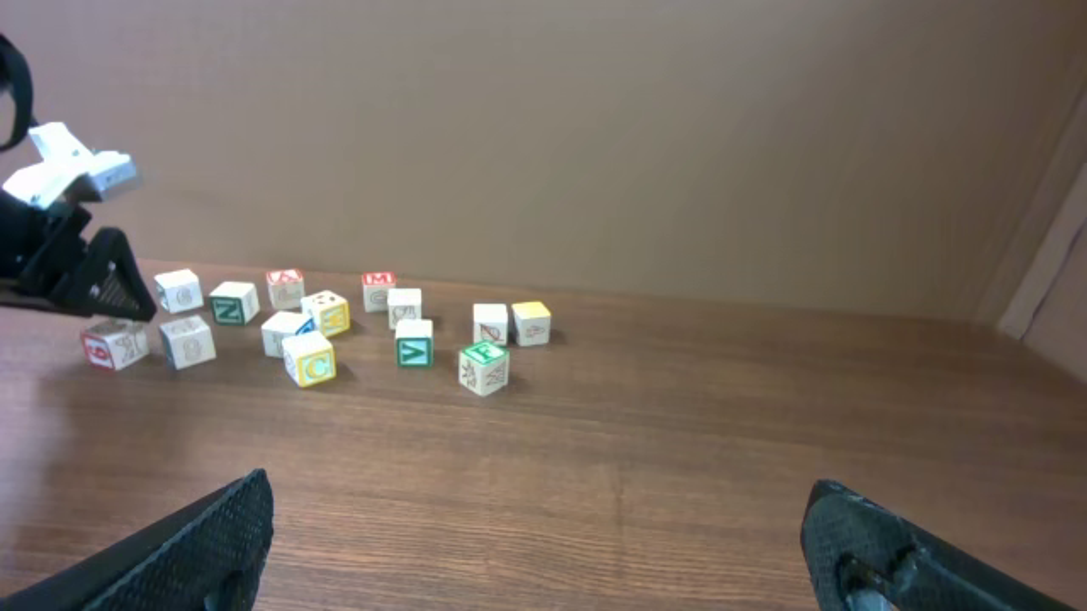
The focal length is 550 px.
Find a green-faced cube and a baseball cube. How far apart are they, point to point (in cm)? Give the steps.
Green-faced cube: pixel (413, 330), depth ≈ 47.0 cm
Baseball cube: pixel (484, 358), depth ≈ 43.2 cm
Difference in the image plane ≈ 6.8 cm
Depth difference = 47.0 − 43.2 = 3.8 cm
Distance = √(difference in the image plane² + depth difference²) = √(6.8² + 3.8²) = 7.8 cm
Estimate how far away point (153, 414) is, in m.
0.388
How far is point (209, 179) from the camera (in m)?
0.596
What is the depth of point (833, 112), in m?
0.555
